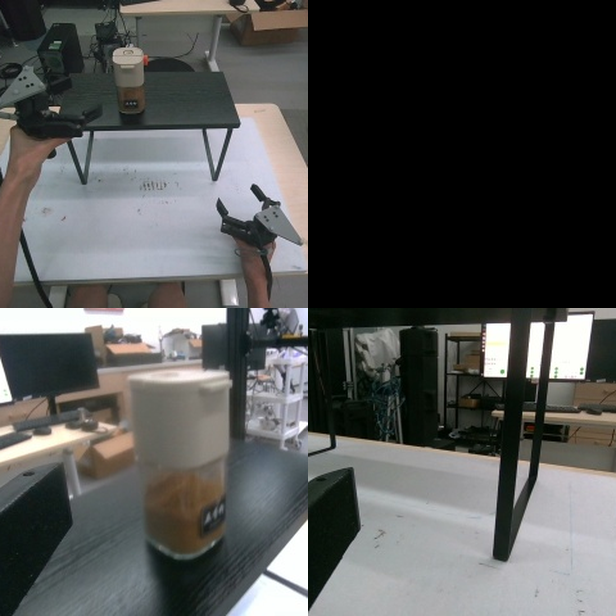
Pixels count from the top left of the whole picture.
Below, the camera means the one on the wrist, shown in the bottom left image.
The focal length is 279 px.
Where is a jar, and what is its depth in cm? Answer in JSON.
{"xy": [181, 462], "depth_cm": 17.1}
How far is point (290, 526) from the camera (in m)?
0.236
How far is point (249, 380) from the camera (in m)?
2.169
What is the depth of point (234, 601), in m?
0.179
